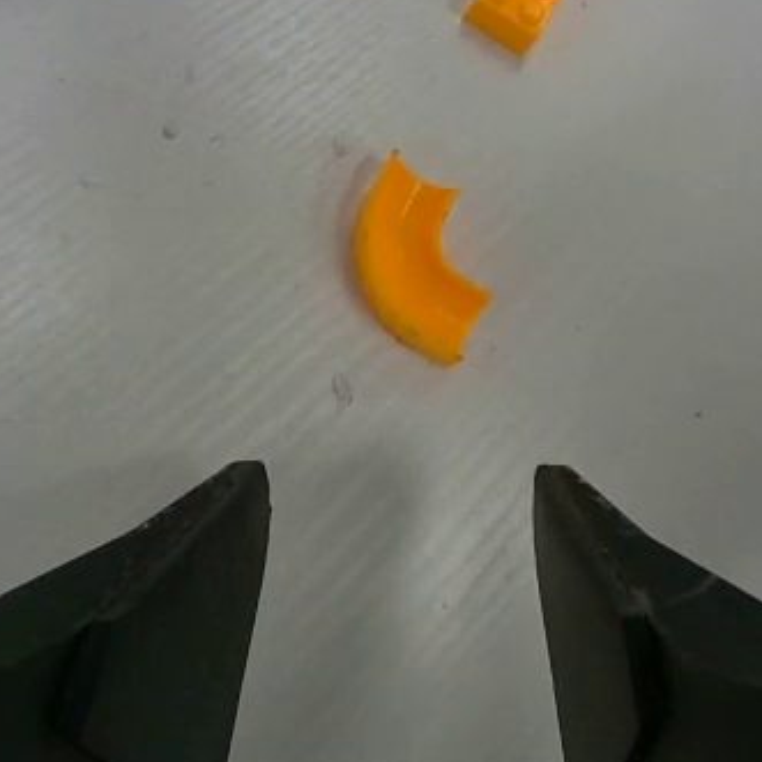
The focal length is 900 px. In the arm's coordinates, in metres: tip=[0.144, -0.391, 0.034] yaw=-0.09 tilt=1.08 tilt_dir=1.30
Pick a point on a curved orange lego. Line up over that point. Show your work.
Curved orange lego: pixel (429, 305)
Going straight down, the gripper lands at: (369, 491)
Error right in the image ≈ 0.010 m
Error up in the image ≈ 0.037 m
Image right, in the arm's axes = (cos(yaw), sin(yaw)) = (cos(-0.09), sin(-0.09)) = (0.996, -0.090)
Image up, in the arm's axes = (-sin(yaw), cos(yaw)) = (0.090, 0.996)
Move = error right × image right + error up × image up = 0.010 × (0.996, -0.090) + 0.037 × (0.090, 0.996) = (0.013, 0.036) m
New position = tip + move = (0.144, -0.391) + (0.013, 0.036) = (0.157, -0.355) m
Distance to move = √(0.013² + 0.036²) = 0.038 m
Lined up before moving (within 0.02 m)? 0.038 ≥ 0.02, so no
